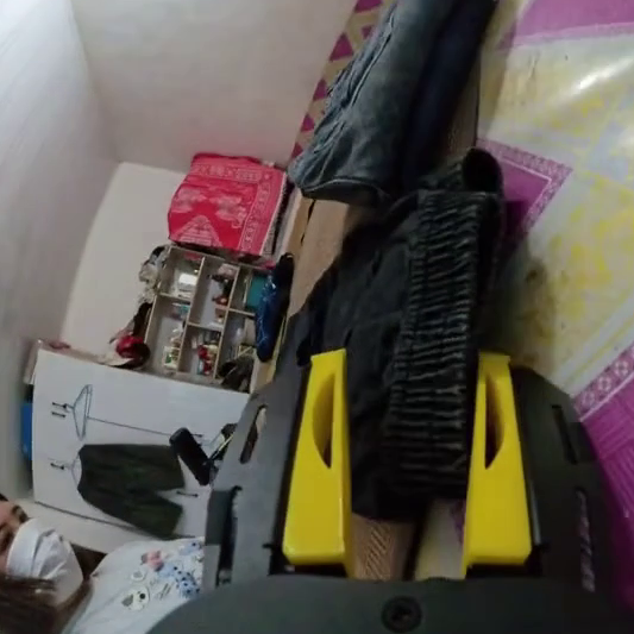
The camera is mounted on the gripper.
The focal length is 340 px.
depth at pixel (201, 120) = 2.89 meters
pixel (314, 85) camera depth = 2.29 meters
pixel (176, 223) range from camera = 3.33 meters
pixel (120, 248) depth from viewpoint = 3.53 meters
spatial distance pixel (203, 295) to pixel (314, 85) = 2.35 meters
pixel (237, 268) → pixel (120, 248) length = 1.38 meters
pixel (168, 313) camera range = 3.60 meters
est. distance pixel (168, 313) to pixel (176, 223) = 0.94 meters
